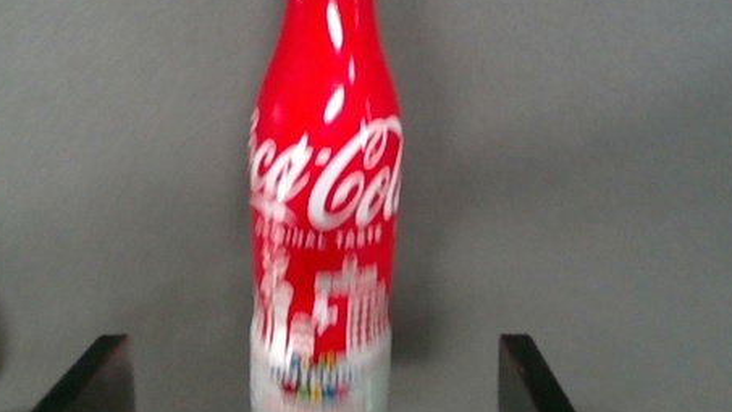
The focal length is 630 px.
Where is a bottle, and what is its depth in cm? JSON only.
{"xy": [325, 144], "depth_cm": 18.0}
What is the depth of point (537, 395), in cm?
11.0
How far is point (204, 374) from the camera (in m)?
0.249
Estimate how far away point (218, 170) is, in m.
0.236
